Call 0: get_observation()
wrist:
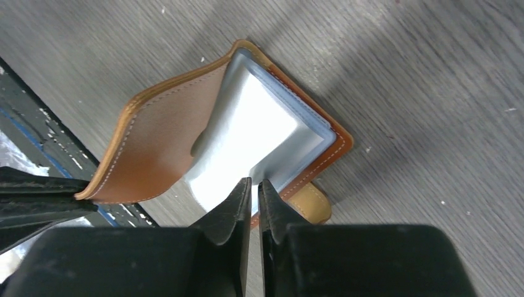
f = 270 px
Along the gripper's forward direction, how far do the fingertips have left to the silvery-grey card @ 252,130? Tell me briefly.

Close to 2.0 cm.

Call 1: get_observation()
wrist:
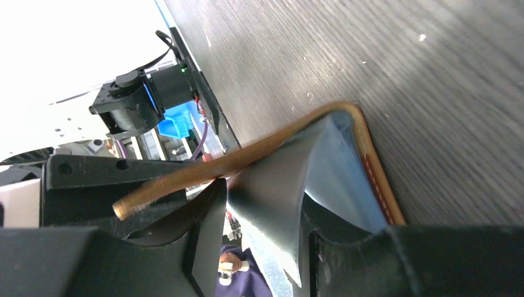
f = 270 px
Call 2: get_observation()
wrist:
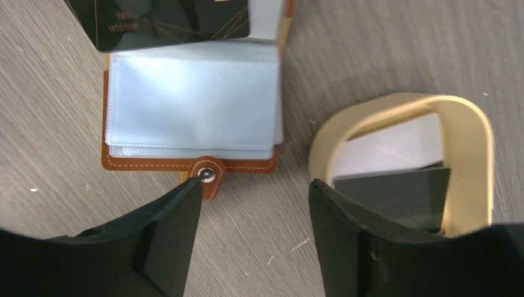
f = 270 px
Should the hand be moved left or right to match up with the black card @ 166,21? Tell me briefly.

Easy: left.

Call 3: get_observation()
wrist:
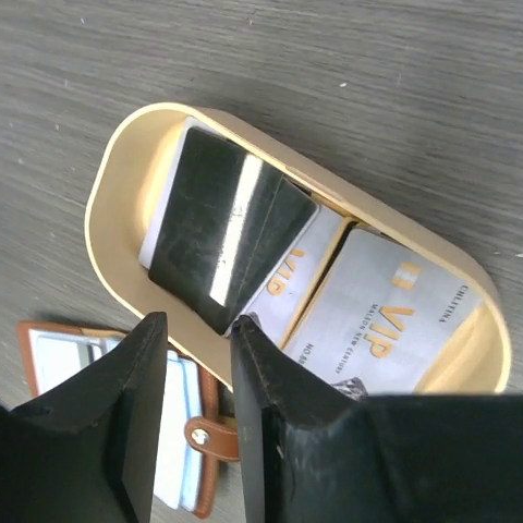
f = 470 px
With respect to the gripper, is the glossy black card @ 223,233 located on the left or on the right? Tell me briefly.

Right, judging by the image.

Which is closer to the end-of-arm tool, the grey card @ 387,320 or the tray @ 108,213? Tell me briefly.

The grey card — that one's closer.

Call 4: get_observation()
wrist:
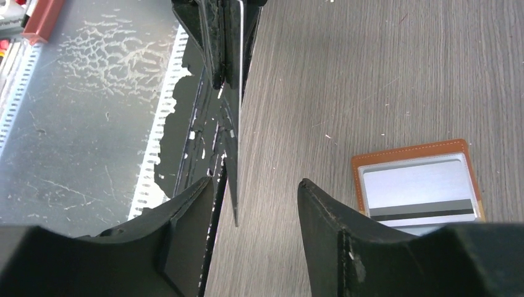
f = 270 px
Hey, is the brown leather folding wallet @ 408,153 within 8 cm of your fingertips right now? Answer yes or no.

No.

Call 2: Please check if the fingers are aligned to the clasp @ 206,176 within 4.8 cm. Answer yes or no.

Yes.

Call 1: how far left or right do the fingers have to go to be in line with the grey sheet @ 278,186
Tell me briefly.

Roughly 1.1 cm right.

